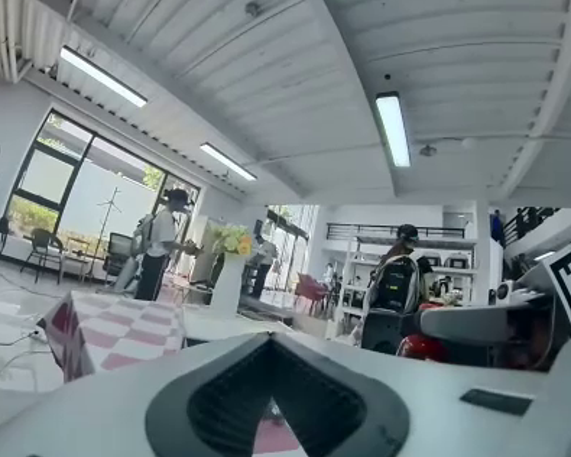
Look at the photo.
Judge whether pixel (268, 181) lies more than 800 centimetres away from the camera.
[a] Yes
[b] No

b

